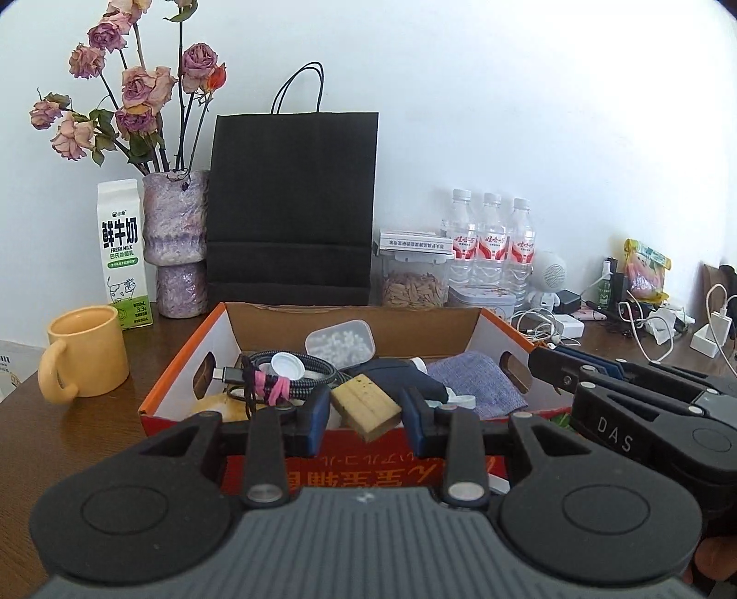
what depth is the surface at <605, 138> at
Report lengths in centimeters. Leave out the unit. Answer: 57.7
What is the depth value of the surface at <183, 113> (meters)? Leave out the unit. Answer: 0.384
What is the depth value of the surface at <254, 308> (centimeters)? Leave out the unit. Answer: 39.3
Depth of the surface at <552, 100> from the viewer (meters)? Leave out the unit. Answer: 0.549
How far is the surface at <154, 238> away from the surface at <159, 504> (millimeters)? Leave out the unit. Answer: 526
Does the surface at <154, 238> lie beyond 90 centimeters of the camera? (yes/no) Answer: No.
